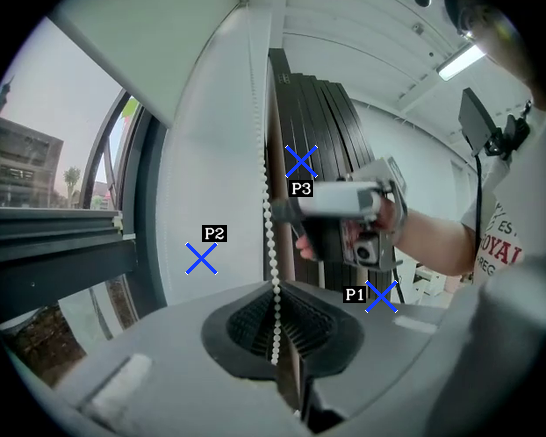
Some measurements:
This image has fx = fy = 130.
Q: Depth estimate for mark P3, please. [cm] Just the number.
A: 30.1
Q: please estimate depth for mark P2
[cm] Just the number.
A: 25.8
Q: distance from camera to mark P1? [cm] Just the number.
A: 41.7
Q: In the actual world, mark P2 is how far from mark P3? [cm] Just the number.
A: 31.8
